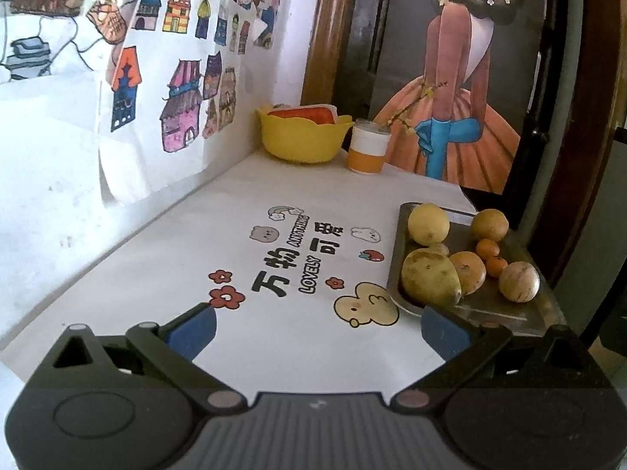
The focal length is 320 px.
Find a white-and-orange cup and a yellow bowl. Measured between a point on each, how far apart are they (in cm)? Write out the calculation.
White-and-orange cup: pixel (367, 147), depth ≈ 64.1 cm
Yellow bowl: pixel (297, 139), depth ≈ 59.8 cm
Offset across the image ≈ 14.0 cm
Depth offset = 64.1 − 59.8 = 4.3 cm
Straight-line distance = √(offset across the image² + depth offset²) = √(14.0² + 4.3²) = 14.6 cm
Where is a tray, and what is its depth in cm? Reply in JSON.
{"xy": [531, 319], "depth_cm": 28.2}
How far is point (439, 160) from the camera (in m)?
1.046
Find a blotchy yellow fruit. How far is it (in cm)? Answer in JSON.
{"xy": [427, 222], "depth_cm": 39.4}
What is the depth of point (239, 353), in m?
0.211
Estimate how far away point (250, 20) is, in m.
0.469
